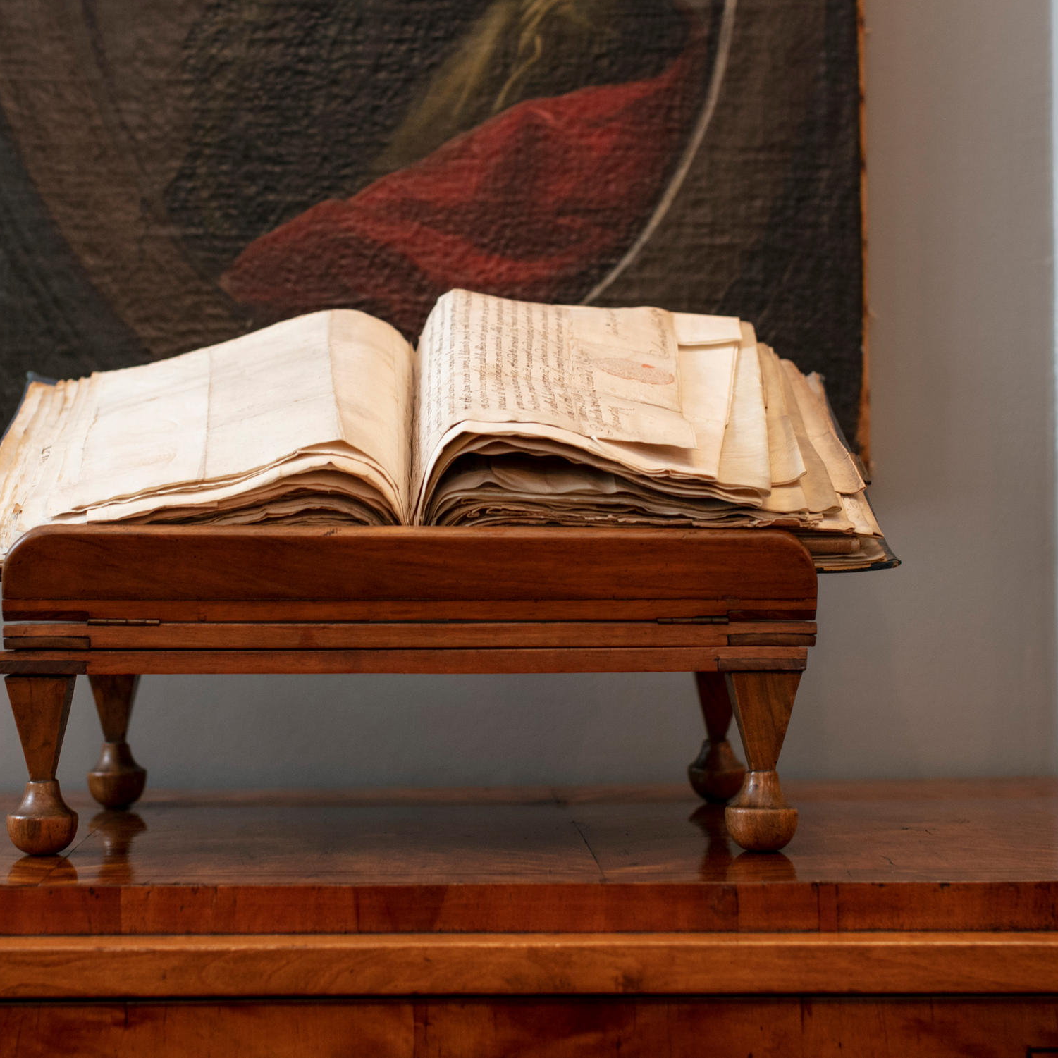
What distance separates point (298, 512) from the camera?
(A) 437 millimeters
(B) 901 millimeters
B

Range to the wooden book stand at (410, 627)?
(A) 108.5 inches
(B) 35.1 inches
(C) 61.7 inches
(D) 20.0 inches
B

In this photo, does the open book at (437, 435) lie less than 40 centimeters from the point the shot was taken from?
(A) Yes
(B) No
B

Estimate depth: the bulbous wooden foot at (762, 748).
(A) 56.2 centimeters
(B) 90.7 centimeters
B

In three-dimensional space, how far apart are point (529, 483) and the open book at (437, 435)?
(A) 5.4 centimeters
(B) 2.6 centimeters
A

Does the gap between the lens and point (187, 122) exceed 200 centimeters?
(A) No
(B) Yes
A

